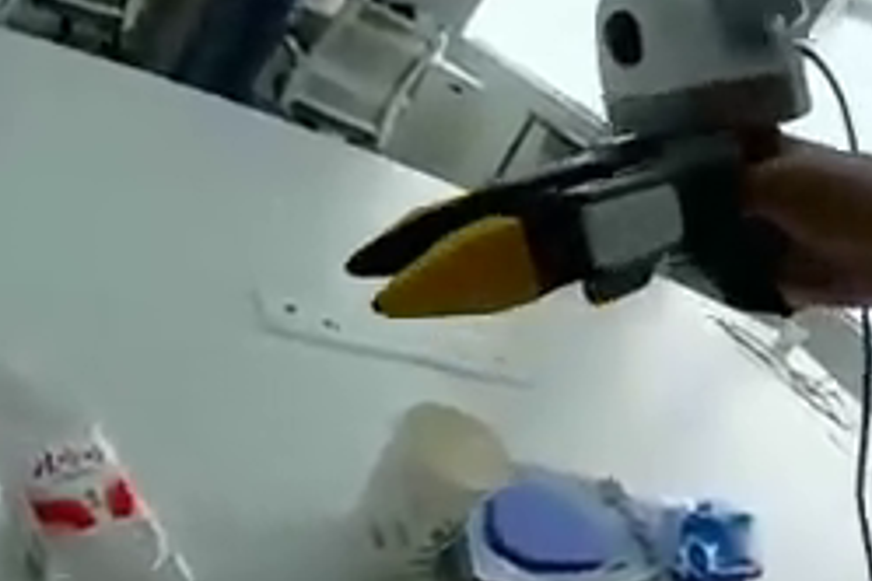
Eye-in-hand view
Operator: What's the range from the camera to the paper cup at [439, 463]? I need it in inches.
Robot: 14 in.
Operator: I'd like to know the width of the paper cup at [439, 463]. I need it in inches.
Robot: 2 in.
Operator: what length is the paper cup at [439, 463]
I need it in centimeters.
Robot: 9 cm.
